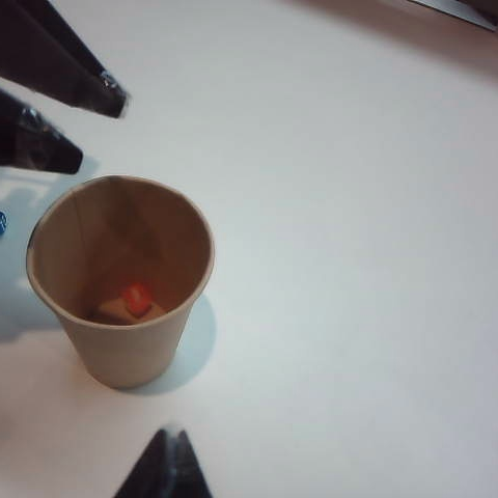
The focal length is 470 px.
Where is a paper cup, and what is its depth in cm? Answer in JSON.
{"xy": [116, 232], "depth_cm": 23.7}
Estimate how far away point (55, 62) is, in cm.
15.3
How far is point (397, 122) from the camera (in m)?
0.422
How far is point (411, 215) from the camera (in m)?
0.357
